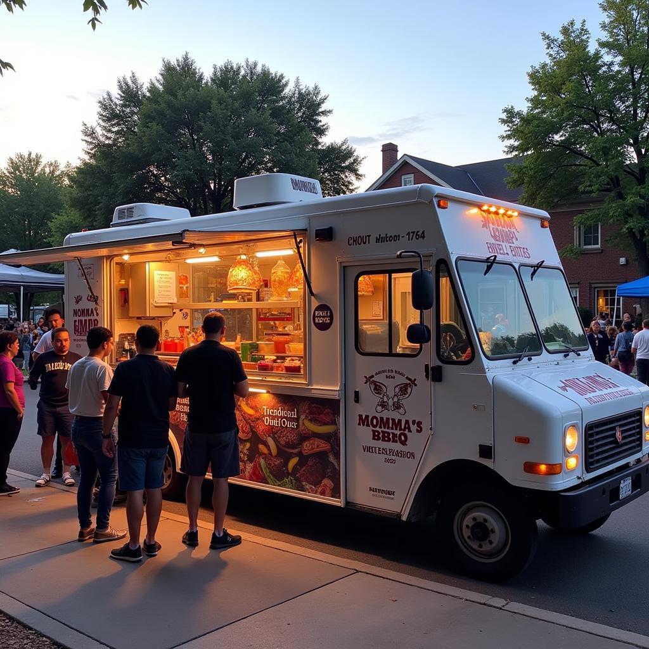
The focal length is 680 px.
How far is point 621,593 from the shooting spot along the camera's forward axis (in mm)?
4766

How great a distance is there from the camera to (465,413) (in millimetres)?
4906

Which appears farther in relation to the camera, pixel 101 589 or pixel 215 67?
pixel 215 67

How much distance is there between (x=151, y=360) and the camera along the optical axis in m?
5.30

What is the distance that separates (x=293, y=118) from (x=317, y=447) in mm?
24725

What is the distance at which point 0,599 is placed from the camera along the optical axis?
4520 mm

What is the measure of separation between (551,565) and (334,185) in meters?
27.0

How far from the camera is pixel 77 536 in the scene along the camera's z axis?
5930 millimetres

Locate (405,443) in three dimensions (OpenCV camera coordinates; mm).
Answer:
(626, 919, 5262)

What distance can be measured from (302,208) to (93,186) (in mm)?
24448

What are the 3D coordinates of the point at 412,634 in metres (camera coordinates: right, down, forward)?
(0.52, 1.82, 4.02)

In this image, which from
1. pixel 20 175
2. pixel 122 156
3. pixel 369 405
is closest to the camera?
pixel 369 405

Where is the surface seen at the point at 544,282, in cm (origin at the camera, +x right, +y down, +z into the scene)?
(192, -37, 598)

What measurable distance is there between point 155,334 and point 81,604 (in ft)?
6.44

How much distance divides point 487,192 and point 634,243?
11.7 m

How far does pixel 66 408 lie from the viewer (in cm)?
755

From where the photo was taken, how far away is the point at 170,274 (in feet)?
27.2

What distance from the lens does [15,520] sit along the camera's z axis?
6445mm

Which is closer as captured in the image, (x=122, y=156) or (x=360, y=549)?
(x=360, y=549)

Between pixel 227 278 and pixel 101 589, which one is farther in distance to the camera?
pixel 227 278

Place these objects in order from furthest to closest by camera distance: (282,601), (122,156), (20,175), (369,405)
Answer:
(20,175) > (122,156) > (369,405) > (282,601)

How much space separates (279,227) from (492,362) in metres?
2.35

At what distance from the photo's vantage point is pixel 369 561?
5.40m
